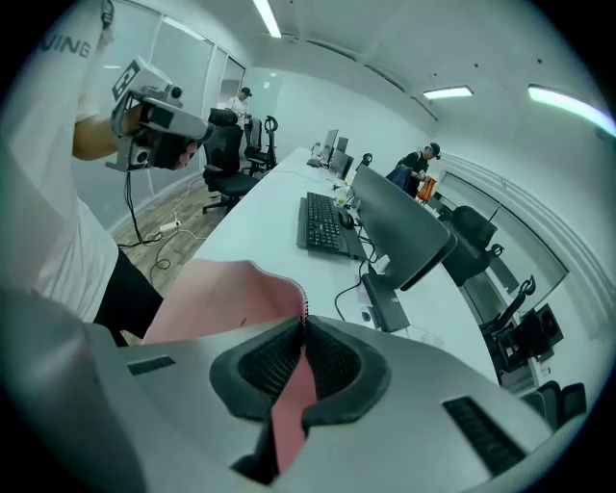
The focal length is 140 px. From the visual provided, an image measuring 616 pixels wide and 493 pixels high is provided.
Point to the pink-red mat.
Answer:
(221, 299)

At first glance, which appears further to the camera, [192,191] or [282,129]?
[282,129]

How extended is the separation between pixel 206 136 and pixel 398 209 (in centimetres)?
55.7

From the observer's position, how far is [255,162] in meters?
1.504

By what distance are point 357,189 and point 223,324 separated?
3.017 ft

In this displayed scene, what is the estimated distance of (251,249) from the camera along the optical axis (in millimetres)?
397

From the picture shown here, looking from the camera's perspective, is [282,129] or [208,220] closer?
[208,220]

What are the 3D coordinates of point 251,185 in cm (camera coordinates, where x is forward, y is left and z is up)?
(138.1, 56.3, 60.5)

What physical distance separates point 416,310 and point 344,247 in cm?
32.9

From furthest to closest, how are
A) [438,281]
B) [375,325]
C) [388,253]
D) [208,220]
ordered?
1. [208,220]
2. [438,281]
3. [388,253]
4. [375,325]

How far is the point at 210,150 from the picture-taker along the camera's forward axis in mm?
1152

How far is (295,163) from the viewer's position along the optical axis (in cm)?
139.6

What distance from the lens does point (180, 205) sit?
1.516 meters

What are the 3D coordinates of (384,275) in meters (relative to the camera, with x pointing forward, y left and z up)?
(0.444, -0.259, -0.106)

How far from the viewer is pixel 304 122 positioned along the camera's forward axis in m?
2.998

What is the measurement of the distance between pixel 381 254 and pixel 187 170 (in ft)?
10.160

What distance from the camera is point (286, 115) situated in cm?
288.4

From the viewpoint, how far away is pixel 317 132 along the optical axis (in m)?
3.136
